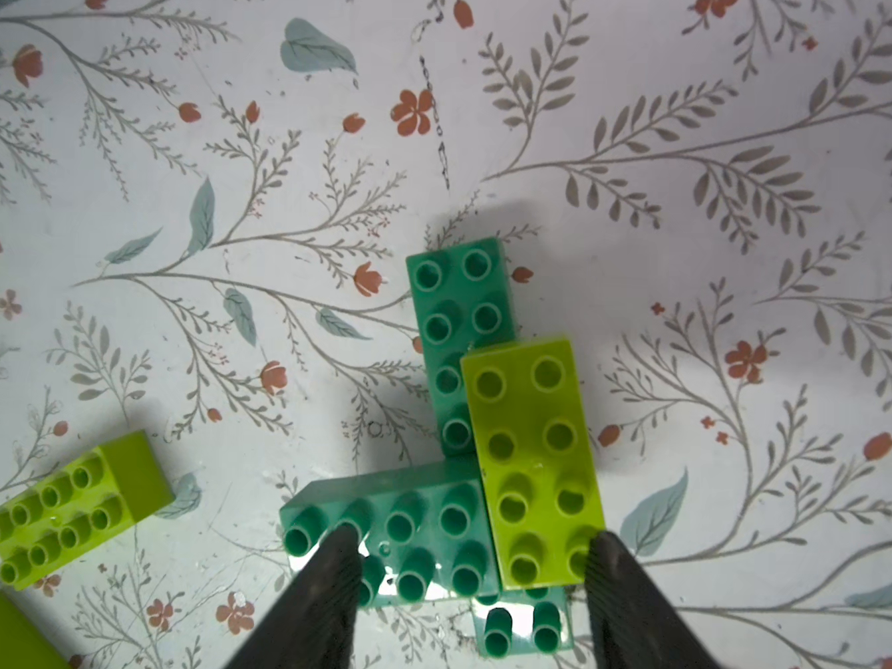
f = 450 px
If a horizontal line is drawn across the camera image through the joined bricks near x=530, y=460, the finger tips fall below it.
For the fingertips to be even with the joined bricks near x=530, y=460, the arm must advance 30 millimeters.
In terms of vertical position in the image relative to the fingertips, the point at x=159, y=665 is further down.
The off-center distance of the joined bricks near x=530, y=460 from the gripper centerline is 15 millimeters right.
